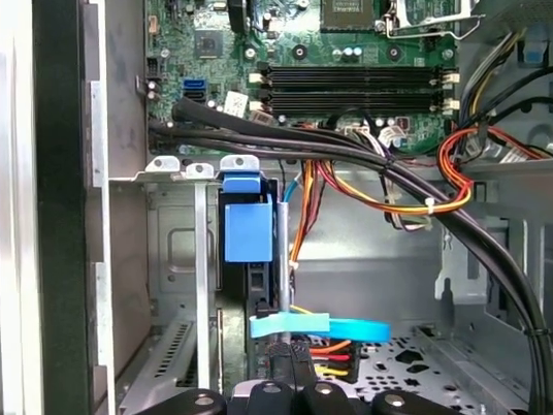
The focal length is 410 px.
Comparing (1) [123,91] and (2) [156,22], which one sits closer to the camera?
(1) [123,91]

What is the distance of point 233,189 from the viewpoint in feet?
0.585

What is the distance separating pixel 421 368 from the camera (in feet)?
0.936

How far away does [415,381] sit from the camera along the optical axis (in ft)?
0.871

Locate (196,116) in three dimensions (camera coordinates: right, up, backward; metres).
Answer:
(-0.050, 0.057, -0.254)

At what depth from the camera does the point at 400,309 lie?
0.350 m

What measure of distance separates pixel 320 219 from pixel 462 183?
0.115m

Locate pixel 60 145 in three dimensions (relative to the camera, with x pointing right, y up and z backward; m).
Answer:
(-0.087, 0.025, -0.160)

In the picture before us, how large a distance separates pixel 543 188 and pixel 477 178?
66 millimetres

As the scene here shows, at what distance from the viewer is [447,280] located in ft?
0.953

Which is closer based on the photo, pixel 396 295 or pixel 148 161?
pixel 148 161

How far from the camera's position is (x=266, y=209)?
183mm

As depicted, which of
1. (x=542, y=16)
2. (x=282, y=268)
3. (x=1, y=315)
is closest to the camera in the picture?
(x=282, y=268)

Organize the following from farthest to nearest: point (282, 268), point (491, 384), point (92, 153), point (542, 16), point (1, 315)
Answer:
point (1, 315)
point (542, 16)
point (491, 384)
point (282, 268)
point (92, 153)

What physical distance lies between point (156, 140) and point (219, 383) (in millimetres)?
189

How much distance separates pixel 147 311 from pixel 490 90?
32.4 centimetres

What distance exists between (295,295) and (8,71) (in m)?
0.301

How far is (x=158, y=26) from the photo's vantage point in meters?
0.310

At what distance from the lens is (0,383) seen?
1.116 ft

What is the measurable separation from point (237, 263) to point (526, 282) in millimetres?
155

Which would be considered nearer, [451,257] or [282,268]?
[282,268]

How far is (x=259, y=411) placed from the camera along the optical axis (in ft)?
0.337

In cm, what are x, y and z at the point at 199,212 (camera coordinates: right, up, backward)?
(-3.5, -0.2, -18.5)
